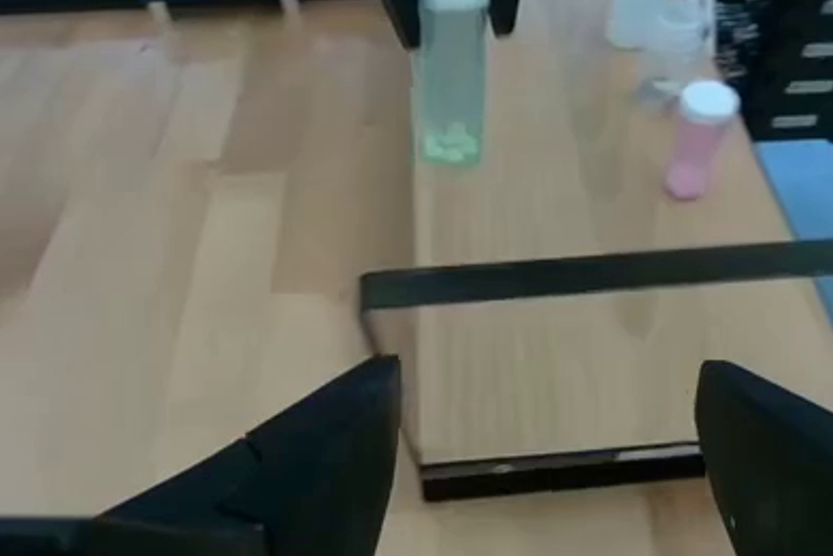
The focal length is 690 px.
Q: What's the spacing between the jaw tips and the pink white-capped medicine bottle at x=708, y=99? Reply in plain English.
A: The fingertips are 10.5 inches from the pink white-capped medicine bottle at x=708, y=99.
